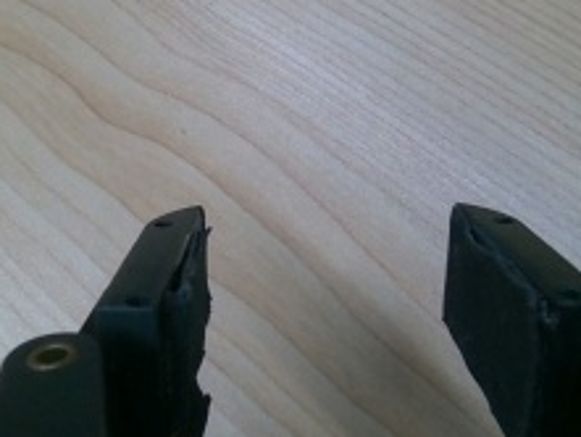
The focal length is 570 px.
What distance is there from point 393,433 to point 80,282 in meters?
0.082

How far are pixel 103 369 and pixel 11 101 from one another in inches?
4.62

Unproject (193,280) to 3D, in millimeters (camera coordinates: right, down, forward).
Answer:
(-15, 9, 87)

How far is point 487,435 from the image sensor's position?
0.395 ft

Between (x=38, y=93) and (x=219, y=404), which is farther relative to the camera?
(x=38, y=93)

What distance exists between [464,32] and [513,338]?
10.0 centimetres

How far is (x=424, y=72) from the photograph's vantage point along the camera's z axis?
0.149 meters

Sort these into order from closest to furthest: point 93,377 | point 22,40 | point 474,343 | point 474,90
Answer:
point 93,377, point 474,343, point 474,90, point 22,40

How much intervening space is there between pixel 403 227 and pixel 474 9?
0.065 m

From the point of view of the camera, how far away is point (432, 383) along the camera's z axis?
12.5 centimetres

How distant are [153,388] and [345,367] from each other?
0.064 metres

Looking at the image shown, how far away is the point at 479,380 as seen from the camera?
0.292 ft

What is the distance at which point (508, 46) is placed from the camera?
0.149 metres

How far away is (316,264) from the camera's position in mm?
136

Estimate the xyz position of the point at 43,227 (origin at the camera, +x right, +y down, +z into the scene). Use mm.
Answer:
(-64, 2, 146)

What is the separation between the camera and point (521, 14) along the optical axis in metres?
0.151

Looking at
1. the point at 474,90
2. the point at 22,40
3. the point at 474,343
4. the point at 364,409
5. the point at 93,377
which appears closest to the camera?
the point at 93,377

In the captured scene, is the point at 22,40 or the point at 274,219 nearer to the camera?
the point at 274,219

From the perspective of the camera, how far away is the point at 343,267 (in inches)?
5.30

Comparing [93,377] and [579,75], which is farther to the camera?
[579,75]

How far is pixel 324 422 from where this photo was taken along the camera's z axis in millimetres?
124

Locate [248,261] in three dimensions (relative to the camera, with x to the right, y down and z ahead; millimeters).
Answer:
(-10, 10, 137)
